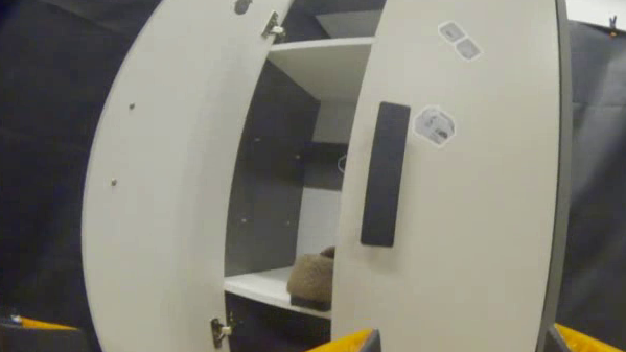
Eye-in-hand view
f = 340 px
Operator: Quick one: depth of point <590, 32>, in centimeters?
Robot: It's roughly 74.6 centimeters from the lens.
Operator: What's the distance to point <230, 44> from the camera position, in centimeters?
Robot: The camera is 49.6 centimeters from point <230, 44>.
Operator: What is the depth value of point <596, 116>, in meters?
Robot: I'd say 0.681 meters.
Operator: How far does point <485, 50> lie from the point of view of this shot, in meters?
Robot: I'd say 0.371 meters.
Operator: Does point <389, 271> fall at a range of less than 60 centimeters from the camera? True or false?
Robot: True.
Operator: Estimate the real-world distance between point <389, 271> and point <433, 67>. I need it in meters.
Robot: 0.289 meters or so.
